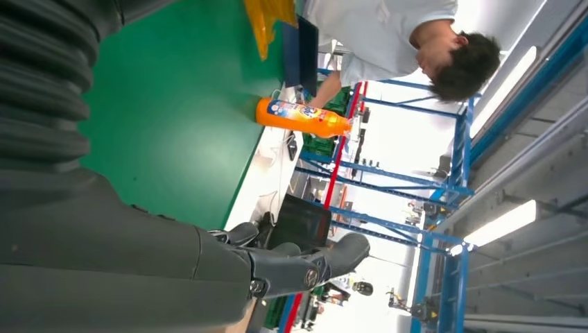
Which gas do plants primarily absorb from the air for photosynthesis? Carbon dioxide.
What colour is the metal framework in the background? The metal framework is blue.
pixel (x=390, y=60) or the upright bottle seen at (x=298, y=114) nearer to camera
Format: JSON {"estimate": "upright bottle seen at (x=298, y=114)"}
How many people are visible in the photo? One person is visible.
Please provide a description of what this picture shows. The picture, taken at a sideways angle, shows a dark robotic arm beside a green tabletop with a bottle on it, while a person in a light-coloured shirt stands nearby in an indoor space with blue metal framing.
